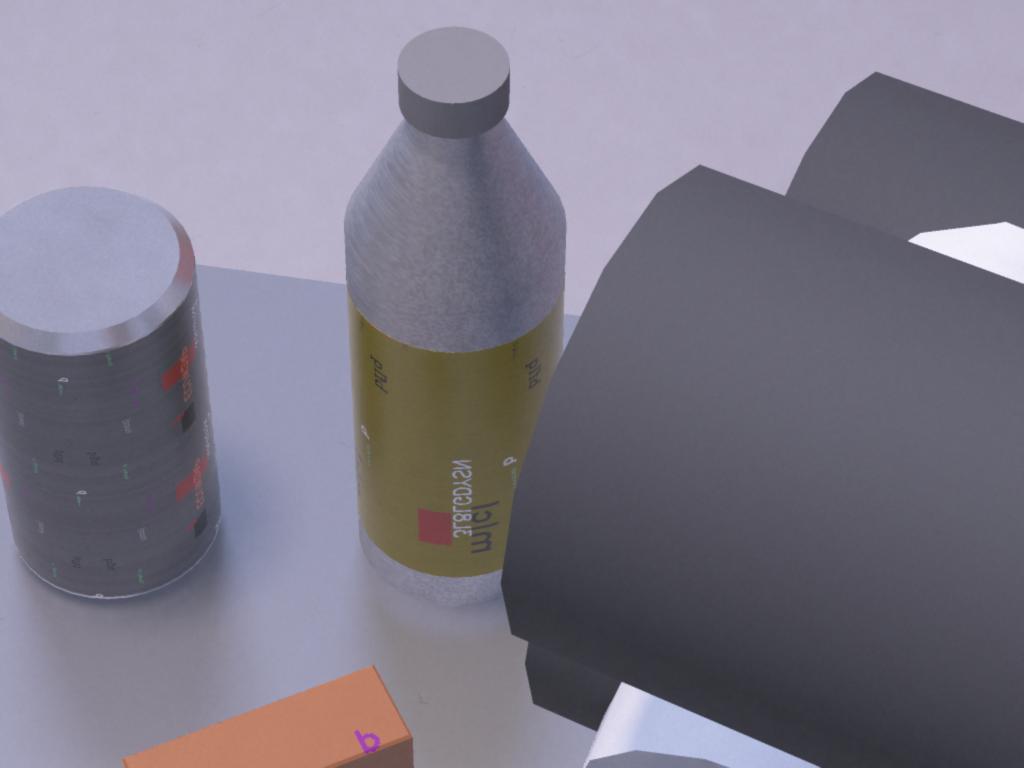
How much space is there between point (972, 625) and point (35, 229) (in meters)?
0.386

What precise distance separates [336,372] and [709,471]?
42.6 cm

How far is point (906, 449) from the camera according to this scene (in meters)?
0.544

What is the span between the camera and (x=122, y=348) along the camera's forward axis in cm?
81.8

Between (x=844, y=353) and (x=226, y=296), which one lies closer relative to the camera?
(x=844, y=353)

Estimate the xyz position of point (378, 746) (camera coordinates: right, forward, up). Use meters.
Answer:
(-0.036, 0.775, -0.096)

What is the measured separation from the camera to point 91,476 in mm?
855

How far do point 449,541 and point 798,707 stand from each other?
0.326 m

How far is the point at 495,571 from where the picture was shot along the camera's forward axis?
895 millimetres

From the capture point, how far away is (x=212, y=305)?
0.987 meters

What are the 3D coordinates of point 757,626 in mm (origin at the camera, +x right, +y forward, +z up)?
(47, 556, -46)

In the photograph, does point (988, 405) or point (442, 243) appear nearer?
point (988, 405)

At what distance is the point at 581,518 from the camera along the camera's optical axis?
0.563 metres

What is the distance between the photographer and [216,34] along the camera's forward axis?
2350 millimetres

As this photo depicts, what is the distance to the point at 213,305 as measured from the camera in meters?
0.987

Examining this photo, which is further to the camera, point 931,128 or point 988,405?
point 931,128

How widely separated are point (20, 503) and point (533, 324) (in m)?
0.174

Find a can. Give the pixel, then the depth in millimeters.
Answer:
(104, 393), 829 millimeters
